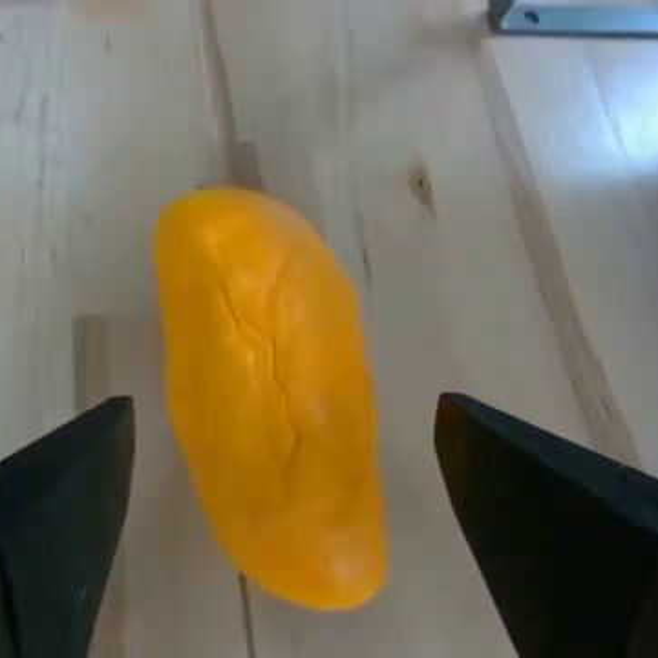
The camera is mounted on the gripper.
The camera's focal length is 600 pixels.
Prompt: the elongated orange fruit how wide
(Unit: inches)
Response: Approximately 2.1 inches.

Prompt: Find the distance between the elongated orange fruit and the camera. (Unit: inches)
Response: 5.4 inches from the camera.

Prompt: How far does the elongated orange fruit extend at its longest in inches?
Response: Around 4.3 inches long.

